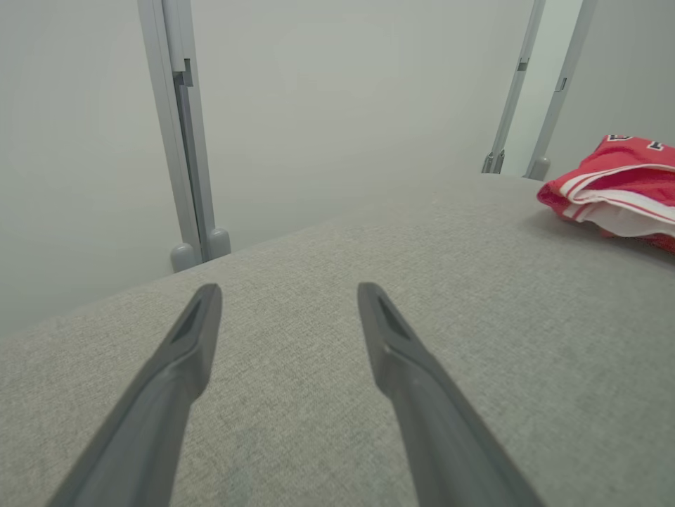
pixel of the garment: (656,193)
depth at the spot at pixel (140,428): 5.6 cm.
